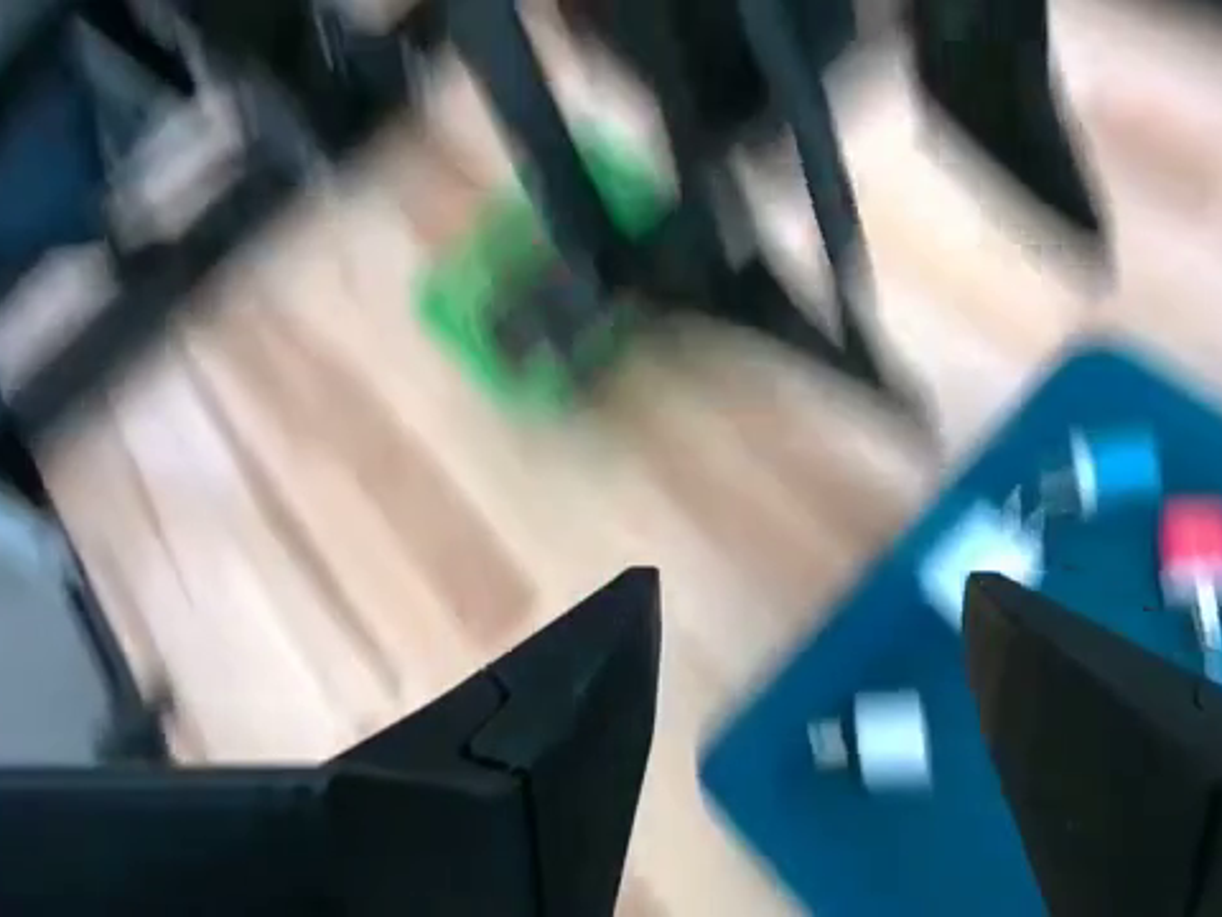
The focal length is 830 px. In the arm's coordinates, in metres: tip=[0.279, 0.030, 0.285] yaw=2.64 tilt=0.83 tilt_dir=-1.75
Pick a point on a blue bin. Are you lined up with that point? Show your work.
Blue bin: pixel (874, 854)
Spot straight below the gripper: (974, 758)
Gap right in the image ≈ -0.045 m
Gap up in the image ≈ -0.040 m
Image right, in the arm's axes = (cos(yaw), sin(yaw)) = (cos(2.64), sin(2.64)) = (-0.877, 0.481)
Image up, in the arm's axes = (-sin(yaw), cos(yaw)) = (-0.481, -0.877)
Move = gap right × image right + gap up × image up = -0.045 × (-0.877, 0.481) + (-0.040) × (-0.481, -0.877) = (0.059, 0.013) m
New position = tip + move = (0.279, 0.030) + (0.059, 0.013) = (0.338, 0.043) m
Distance to move = √(0.059² + 0.013²) = 0.060 m
Lined up (within 0.02 m)? 0.060 ≥ 0.02, so no
